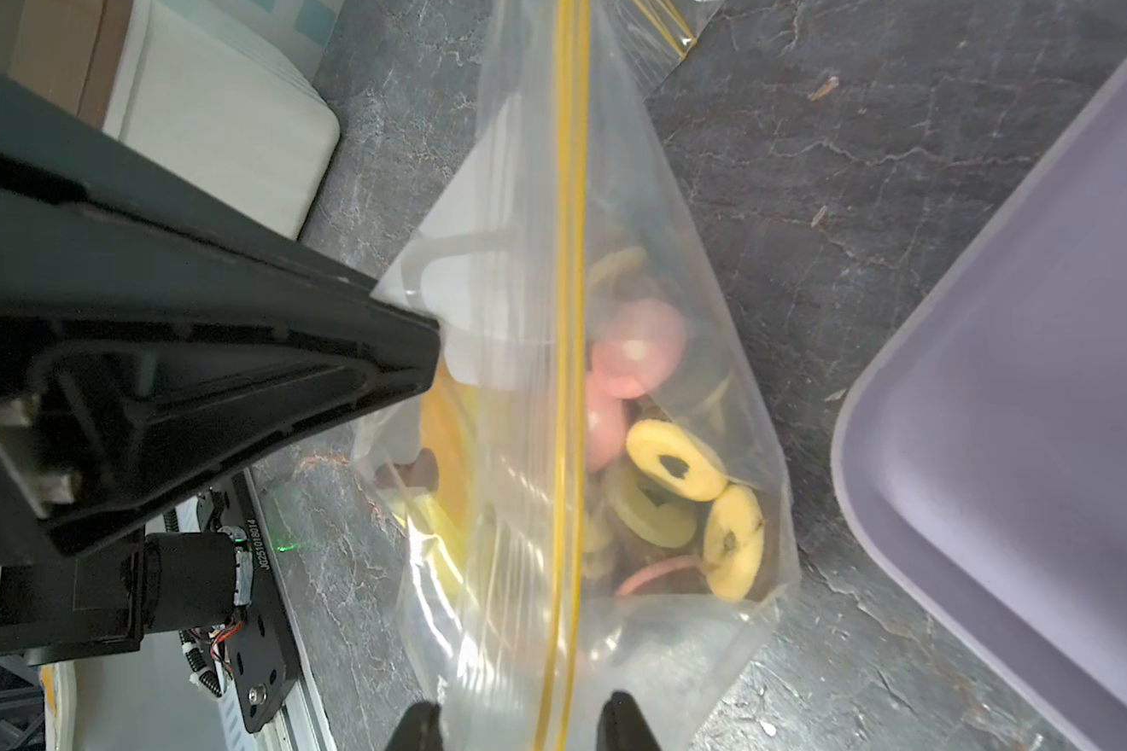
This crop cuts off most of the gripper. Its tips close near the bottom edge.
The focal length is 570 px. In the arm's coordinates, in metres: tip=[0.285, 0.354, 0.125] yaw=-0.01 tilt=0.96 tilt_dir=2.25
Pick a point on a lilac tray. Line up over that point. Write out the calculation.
Lilac tray: pixel (1091, 442)
Going straight down, the gripper lands at: (764, 661)
Offset right in the image ≈ 0.080 m
Offset up in the image ≈ 0.054 m
Image right, in the arm's axes = (cos(yaw), sin(yaw)) = (cos(-0.01), sin(-0.01)) = (1.000, -0.010)
Image up, in the arm's axes = (-sin(yaw), cos(yaw)) = (0.010, 1.000)
Move = offset right × image right + offset up × image up = 0.080 × (1.000, -0.010) + 0.054 × (0.010, 1.000) = (0.081, 0.053) m
New position = tip + move = (0.285, 0.354) + (0.081, 0.053) = (0.366, 0.407) m
Distance to move = √(0.081² + 0.053²) = 0.097 m
Lined up already (within 0.02 m)? 0.097 ≥ 0.02, so no
